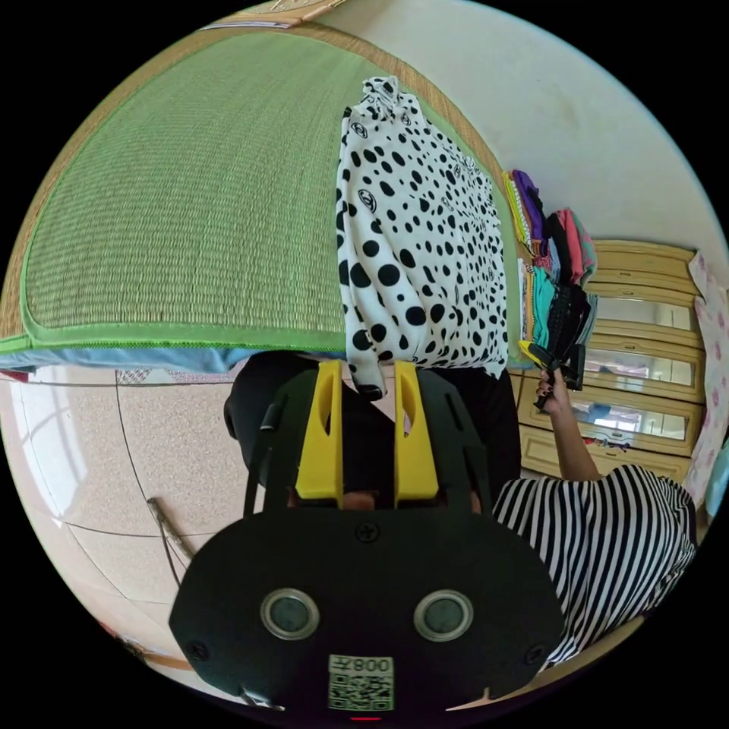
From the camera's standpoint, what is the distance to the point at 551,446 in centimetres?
113.3

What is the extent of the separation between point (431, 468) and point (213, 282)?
0.196 meters

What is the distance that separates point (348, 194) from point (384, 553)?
0.305 m

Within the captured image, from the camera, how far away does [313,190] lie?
0.180 m

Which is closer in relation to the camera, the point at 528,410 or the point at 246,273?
the point at 246,273

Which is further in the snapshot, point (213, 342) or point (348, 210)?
point (348, 210)

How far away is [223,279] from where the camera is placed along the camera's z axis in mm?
144

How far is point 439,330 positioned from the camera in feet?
1.019

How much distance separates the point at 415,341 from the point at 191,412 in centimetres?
72.2

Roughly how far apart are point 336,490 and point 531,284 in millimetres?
929

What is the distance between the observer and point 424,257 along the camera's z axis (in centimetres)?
29.8

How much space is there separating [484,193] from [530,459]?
1.662 metres

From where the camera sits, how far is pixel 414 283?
0.284 meters

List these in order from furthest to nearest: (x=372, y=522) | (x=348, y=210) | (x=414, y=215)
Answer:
(x=414, y=215)
(x=348, y=210)
(x=372, y=522)

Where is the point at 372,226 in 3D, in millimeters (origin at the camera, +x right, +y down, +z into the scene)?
(5, -171, 220)

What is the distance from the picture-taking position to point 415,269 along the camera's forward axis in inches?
11.22

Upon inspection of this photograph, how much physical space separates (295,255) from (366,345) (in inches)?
4.36

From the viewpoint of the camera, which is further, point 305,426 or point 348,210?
point 348,210

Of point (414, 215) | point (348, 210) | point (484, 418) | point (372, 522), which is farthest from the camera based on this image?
point (484, 418)

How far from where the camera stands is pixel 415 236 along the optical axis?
0.283 metres

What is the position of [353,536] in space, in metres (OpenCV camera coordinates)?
(-0.004, 0.043, 0.046)

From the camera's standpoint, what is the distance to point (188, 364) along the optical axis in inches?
6.65

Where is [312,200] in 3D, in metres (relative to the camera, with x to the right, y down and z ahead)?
(-0.059, -0.183, 0.181)
